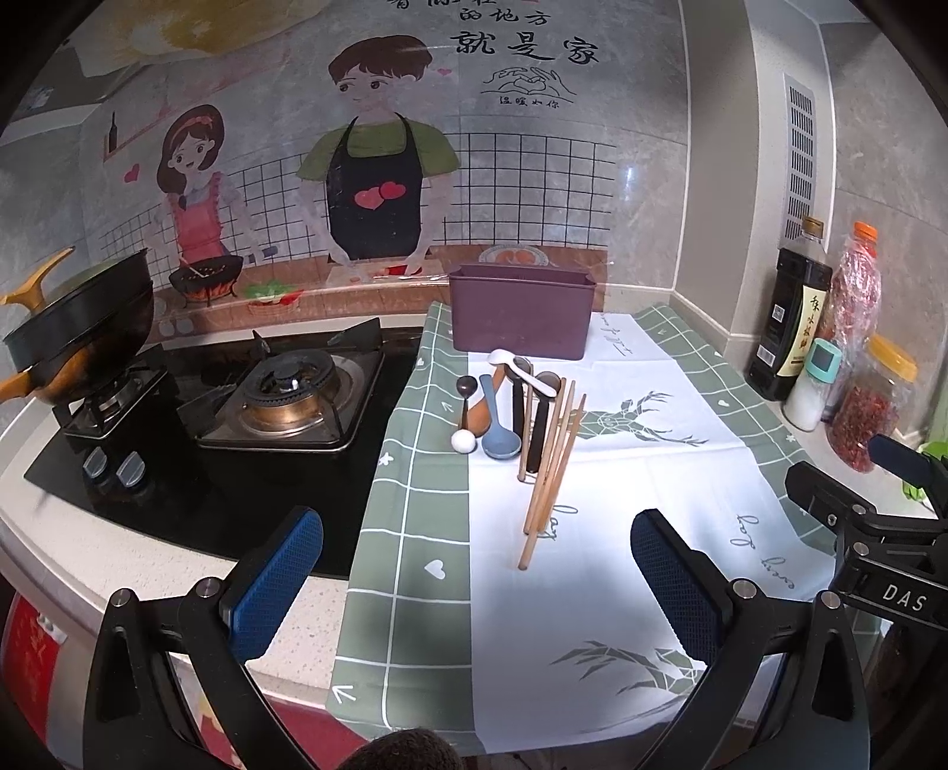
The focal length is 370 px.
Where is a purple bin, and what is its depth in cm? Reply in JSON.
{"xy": [522, 311], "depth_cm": 44.9}
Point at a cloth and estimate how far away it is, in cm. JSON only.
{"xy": [623, 569], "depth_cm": 22.3}
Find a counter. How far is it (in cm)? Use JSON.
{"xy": [291, 670], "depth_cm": 16.0}
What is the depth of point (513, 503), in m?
0.28
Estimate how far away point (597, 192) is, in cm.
51.2
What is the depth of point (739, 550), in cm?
22.0
